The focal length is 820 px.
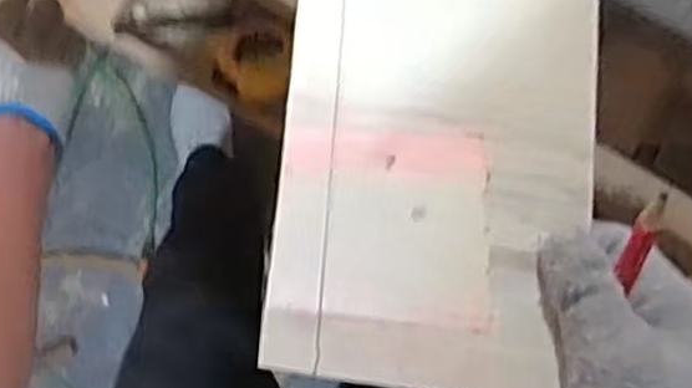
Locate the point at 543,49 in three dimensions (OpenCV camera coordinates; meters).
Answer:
(0.093, -0.072, 0.422)

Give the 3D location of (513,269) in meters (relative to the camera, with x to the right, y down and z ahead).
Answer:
(0.074, 0.033, 0.404)

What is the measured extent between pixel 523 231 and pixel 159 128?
0.998 metres

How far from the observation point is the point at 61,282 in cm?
133.9

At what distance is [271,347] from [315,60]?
13.6 cm

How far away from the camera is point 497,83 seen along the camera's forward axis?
41.3cm

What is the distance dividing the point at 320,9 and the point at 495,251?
141mm

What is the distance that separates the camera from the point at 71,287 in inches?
52.85

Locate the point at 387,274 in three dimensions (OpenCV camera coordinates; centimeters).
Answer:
(1.7, 3.6, 39.1)

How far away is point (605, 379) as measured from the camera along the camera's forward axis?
0.381 m

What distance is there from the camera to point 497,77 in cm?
41.4

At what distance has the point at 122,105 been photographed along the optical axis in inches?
51.73

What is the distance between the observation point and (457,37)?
411 mm

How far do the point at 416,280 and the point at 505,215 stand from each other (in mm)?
53

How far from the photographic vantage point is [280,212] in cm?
38.5

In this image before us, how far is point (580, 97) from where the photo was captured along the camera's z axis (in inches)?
16.74

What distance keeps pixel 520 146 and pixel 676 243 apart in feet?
0.681

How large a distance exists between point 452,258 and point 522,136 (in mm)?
69
